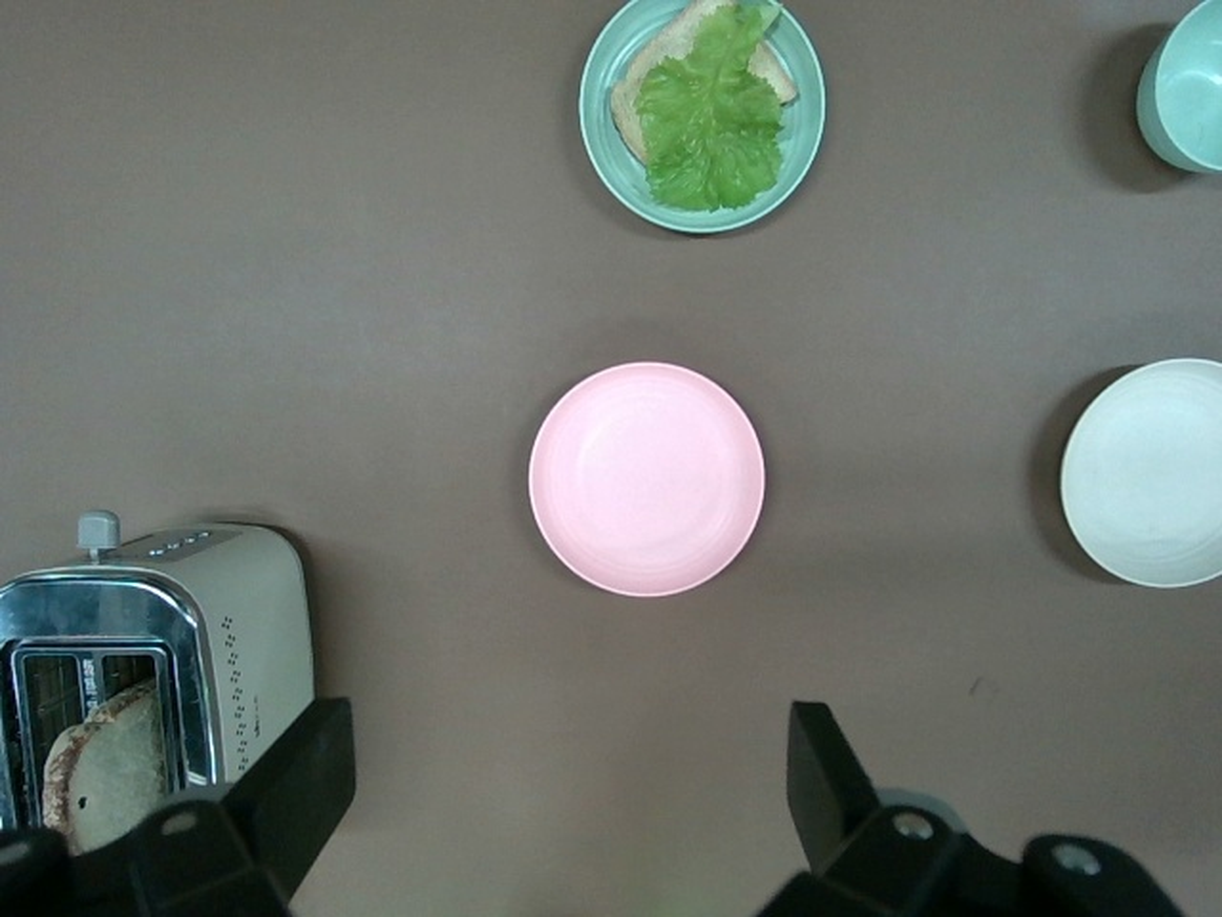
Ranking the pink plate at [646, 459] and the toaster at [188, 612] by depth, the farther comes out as the pink plate.
